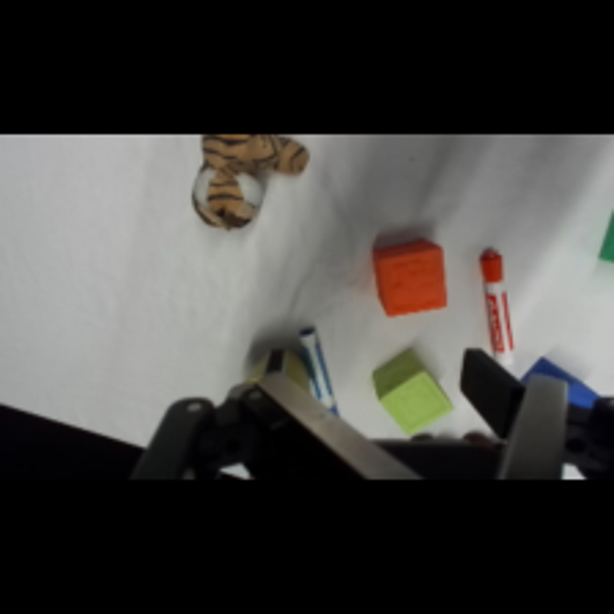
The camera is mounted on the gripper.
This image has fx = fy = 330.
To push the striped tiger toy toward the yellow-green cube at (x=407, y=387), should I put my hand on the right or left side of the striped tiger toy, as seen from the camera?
Left.
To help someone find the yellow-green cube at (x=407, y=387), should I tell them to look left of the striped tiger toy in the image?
No.
